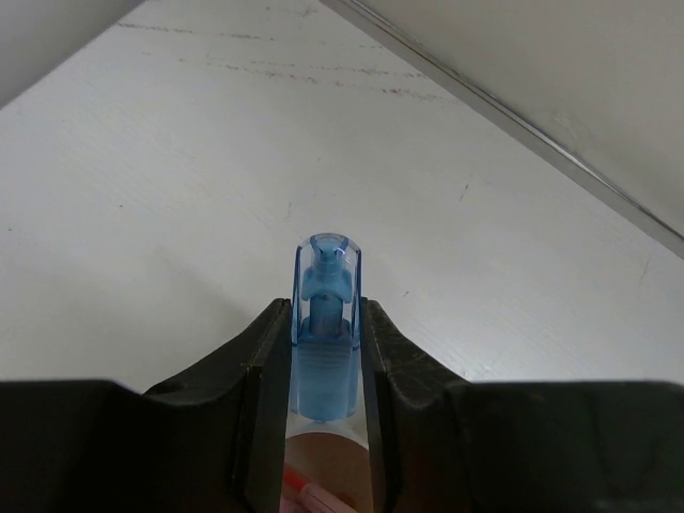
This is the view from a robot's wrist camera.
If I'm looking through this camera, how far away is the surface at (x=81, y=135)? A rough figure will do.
29 centimeters

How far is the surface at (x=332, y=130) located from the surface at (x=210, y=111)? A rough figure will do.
9 centimeters

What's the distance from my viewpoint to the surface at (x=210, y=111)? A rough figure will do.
31 centimeters

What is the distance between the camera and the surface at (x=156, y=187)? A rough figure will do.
29 centimeters

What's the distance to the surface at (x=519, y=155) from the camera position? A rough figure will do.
33 centimeters

